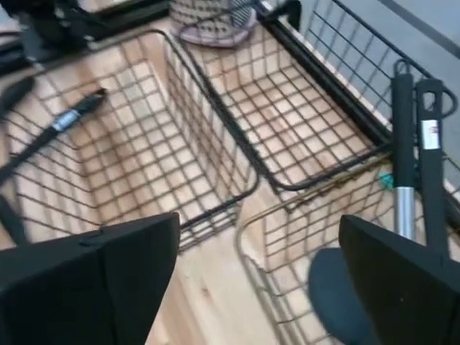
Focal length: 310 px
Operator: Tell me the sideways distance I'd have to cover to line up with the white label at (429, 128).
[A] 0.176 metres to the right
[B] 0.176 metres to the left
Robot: A
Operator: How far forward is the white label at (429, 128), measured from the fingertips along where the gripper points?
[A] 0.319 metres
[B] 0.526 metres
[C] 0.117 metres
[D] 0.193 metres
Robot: D
